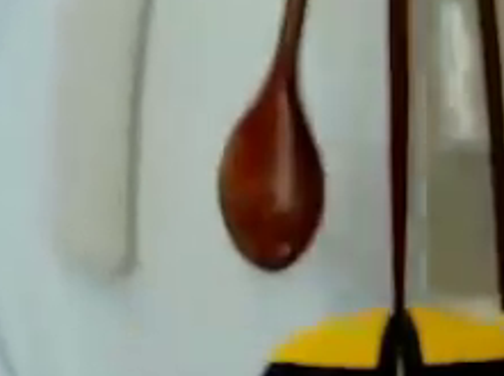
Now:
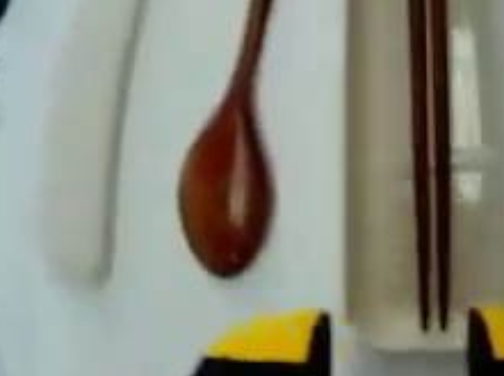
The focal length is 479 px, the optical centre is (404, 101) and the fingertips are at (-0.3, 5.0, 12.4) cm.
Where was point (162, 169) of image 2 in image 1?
[190, 155]
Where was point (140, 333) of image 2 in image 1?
[176, 329]
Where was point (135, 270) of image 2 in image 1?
[163, 261]
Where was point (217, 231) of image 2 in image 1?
[264, 222]
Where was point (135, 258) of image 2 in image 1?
[162, 249]
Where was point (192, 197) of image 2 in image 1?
[234, 186]
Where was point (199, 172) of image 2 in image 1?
[242, 159]
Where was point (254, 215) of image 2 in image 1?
[304, 205]
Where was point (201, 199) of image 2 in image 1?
[245, 188]
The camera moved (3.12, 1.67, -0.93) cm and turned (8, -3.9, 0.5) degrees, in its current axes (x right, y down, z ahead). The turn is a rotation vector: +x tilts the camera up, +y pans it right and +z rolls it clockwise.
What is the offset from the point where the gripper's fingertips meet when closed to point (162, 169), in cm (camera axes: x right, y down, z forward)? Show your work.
Same point in image 1: (190, 155)
Lens distortion: too large to triangulate
Estimated depth: about 18.3 cm
Right of the camera: about -10.2 cm
Down from the camera: about 2.9 cm
From the fingertips = (right, down, depth) - fingertips = (-10.2, 2.9, 18.3) - (-0.3, 5.0, 12.4) = (-9.9, -2.1, 5.9) cm
Is that point where the fingertips would close? no
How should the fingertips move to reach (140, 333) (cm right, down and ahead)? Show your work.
Same point in image 1: (176, 329)
Lens distortion: too large to triangulate
Estimated depth: about 16.6 cm
Right of the camera: about -11.4 cm
Down from the camera: about 10.1 cm
From the fingertips = (right, down, depth) - fingertips = (-11.4, 10.1, 16.6) - (-0.3, 5.0, 12.4) = (-11.1, 5.1, 4.2) cm
Is that point where the fingertips would close? no
